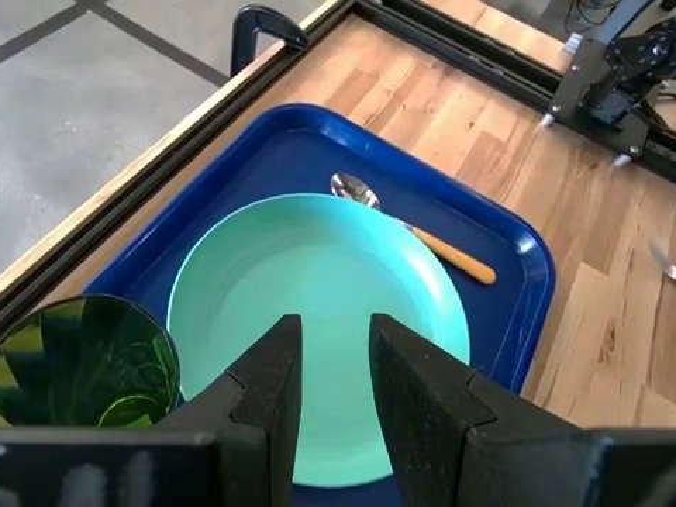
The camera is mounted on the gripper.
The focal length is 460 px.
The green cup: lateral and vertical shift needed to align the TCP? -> The horizontal and vertical correction to target the green cup is 143 mm to the left and 104 mm down.
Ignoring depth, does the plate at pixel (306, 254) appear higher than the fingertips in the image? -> Yes.
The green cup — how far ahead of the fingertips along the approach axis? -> Projected onto the approach axis, the distance from the fingertips to the green cup comes to 139 mm.
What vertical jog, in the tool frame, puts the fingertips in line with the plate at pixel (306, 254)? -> For the arm to point straight at the plate at pixel (306, 254), its up/down shift in the end effector's frame is 92 mm down.
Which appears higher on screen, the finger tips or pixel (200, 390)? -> The finger tips are higher in the picture.
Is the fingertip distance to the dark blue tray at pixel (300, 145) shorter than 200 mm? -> no
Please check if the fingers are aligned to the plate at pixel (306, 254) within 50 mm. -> no
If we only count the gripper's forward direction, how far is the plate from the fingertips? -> Along where the gripper points, the separation between its tips and the plate is 319 mm.
